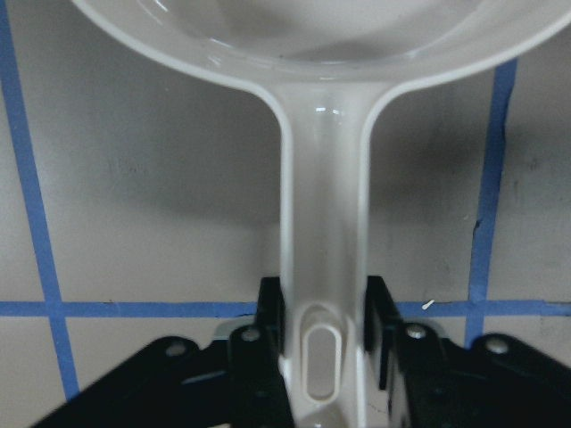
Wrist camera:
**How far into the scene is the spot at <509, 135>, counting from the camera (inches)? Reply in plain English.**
Measured from the camera, the spot at <509, 135> is 8.2 inches away.

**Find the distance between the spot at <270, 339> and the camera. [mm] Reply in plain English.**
The spot at <270, 339> appears at a camera distance of 106 millimetres.

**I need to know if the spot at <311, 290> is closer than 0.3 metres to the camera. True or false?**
true

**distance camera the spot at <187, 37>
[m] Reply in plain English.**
The camera sees the spot at <187, 37> at a depth of 0.176 metres.

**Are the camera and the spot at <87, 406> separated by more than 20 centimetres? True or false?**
false

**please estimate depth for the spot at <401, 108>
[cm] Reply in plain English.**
Measured from the camera, the spot at <401, 108> is 20.6 centimetres away.

